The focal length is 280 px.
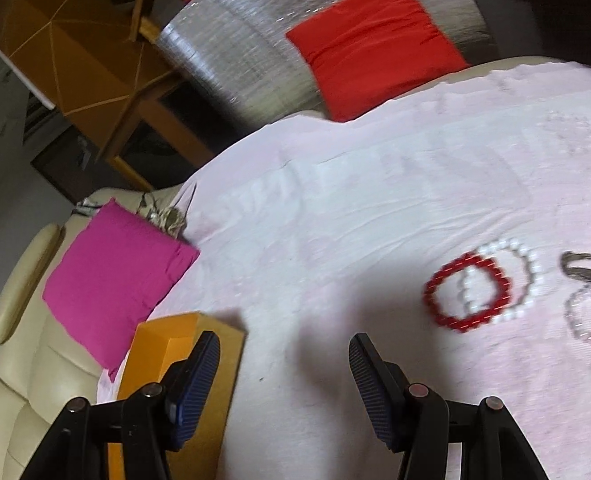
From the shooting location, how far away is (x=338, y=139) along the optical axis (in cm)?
49.7

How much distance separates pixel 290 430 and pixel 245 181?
504 millimetres

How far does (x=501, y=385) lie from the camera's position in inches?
4.51

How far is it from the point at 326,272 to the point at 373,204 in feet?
0.322

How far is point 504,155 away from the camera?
0.219 metres

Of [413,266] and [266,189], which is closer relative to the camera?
[413,266]

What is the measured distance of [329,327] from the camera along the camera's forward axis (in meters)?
0.235

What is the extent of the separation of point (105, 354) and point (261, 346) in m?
0.479

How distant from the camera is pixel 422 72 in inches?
20.31

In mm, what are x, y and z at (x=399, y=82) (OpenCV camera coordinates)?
(251, -381, 546)

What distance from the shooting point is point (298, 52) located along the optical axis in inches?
29.84

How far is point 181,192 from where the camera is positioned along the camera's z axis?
0.768m

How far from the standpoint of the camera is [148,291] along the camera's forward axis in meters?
0.543

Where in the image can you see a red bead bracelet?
[468,292]

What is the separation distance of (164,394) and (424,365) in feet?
0.534

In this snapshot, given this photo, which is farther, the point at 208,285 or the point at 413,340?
the point at 208,285

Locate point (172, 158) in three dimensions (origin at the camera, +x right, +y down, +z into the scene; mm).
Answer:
(-470, -325, 955)

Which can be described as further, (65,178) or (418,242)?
(65,178)
